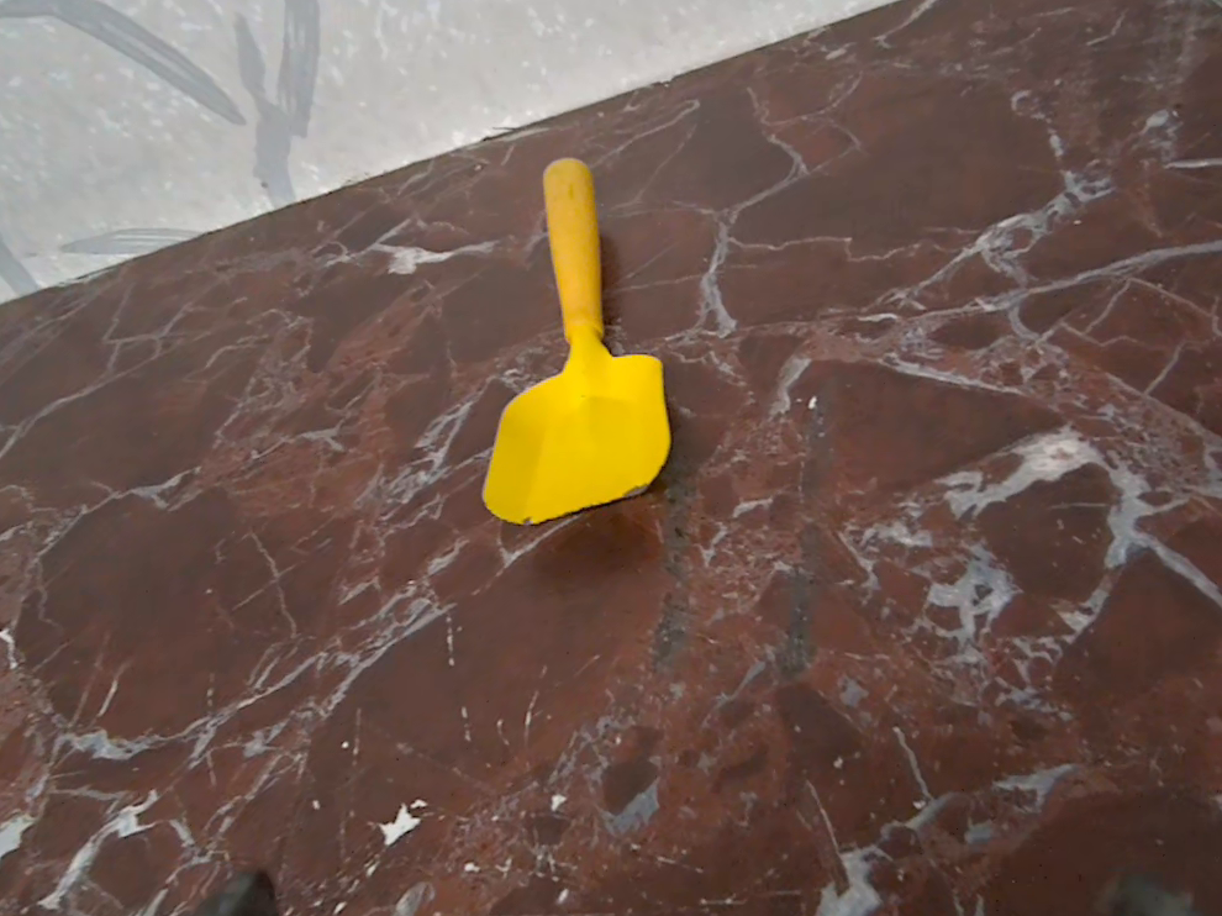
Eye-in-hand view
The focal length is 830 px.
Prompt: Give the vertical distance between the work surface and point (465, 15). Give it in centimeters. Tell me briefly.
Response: Measured up from the work surface, point (465, 15) is at 5.3cm.

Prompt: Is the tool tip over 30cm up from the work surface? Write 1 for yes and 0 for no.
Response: 0.

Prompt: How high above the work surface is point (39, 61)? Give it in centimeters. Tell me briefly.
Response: Point (39, 61) is 10.6cm above the work surface.

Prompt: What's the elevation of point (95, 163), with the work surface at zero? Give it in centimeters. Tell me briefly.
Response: Measured up from the work surface, point (95, 163) is at 4.5cm.

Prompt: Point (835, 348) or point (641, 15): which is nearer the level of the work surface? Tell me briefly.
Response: The one that's lower is point (835, 348).

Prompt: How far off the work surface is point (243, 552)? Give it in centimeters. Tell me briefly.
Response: Point (243, 552) is 0.0cm above the work surface.

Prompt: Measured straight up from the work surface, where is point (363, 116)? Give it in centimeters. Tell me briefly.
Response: Point (363, 116) is 1.8cm above the work surface.

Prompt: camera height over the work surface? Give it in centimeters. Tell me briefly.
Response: The lens's height over the work surface is 23.7cm.

